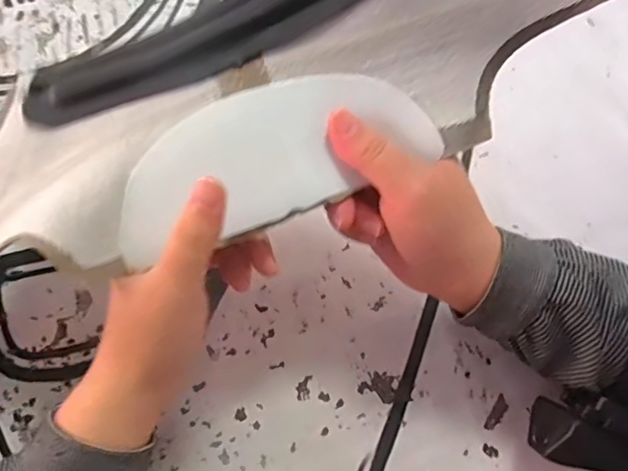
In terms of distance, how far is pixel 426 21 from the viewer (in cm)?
27.0

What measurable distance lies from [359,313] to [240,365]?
88 mm

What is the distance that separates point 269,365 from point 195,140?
0.162m

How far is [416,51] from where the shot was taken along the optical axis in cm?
27.4

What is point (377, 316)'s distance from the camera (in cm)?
36.5

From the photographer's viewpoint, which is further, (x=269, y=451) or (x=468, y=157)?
(x=468, y=157)

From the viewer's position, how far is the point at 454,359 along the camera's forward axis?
0.358 metres

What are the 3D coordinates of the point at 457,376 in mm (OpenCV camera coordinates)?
(95, 93, 356)

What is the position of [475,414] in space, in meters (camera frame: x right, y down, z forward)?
(0.104, 0.116, 0.349)

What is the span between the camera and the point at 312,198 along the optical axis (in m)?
0.273

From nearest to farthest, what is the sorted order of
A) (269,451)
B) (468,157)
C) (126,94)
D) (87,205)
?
(87,205) → (126,94) → (269,451) → (468,157)

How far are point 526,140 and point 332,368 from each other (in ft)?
0.764

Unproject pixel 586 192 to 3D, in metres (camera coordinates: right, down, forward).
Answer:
(0.207, -0.033, 0.407)

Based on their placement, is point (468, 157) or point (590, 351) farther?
point (468, 157)

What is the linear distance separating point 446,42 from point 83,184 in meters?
0.199

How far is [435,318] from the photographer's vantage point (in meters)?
0.365

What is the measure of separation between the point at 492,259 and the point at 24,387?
0.975 feet

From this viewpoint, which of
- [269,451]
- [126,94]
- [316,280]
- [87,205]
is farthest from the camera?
[316,280]

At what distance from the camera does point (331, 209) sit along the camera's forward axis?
11.03 inches

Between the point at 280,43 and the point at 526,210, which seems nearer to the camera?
the point at 280,43

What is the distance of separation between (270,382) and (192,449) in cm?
6.3

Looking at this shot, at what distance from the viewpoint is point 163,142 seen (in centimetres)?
25.8

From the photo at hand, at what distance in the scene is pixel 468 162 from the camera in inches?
16.02
